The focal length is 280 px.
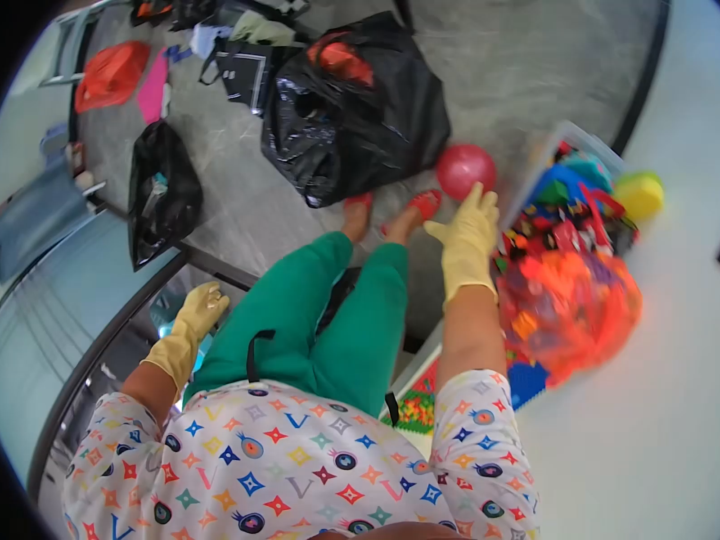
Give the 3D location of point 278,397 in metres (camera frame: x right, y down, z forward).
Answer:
(-0.083, 0.123, 0.241)

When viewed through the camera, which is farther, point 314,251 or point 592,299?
point 314,251

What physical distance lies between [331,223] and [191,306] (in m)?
0.67

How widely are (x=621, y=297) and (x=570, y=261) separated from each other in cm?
12.2

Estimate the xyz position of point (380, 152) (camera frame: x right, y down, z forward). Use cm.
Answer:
(5.1, -31.7, 69.7)

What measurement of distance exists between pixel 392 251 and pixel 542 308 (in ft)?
1.46

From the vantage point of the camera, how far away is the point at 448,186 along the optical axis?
2.403 ft

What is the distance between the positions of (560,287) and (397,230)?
21.23 inches

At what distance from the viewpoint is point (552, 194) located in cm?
51.4

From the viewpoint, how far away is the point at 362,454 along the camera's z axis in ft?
0.64

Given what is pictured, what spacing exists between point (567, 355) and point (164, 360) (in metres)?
0.74

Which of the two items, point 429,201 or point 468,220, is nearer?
point 468,220

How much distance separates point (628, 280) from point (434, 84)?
673mm

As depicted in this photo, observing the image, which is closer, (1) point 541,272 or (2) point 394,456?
(2) point 394,456

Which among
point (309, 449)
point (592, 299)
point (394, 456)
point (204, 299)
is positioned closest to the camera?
point (309, 449)

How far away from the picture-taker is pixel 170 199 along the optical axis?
3.005ft

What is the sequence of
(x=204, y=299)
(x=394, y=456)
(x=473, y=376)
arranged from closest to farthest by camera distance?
1. (x=394, y=456)
2. (x=473, y=376)
3. (x=204, y=299)

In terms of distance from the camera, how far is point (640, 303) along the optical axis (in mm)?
367

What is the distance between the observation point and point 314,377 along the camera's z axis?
47.7cm

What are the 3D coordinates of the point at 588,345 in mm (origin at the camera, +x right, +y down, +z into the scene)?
(451, 152, 395)

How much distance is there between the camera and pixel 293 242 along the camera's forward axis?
1.15 metres

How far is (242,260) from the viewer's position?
126.0cm

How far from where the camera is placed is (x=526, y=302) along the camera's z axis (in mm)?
457
